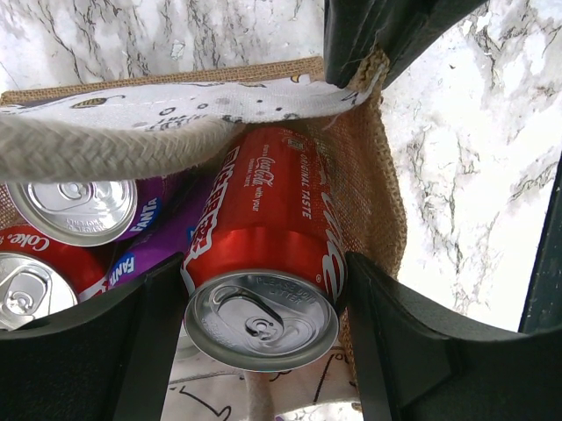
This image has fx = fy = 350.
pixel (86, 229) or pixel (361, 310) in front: pixel (361, 310)
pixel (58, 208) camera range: 15cm
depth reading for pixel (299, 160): 16cm
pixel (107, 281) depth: 17cm
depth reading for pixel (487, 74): 23cm
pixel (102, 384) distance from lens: 7cm
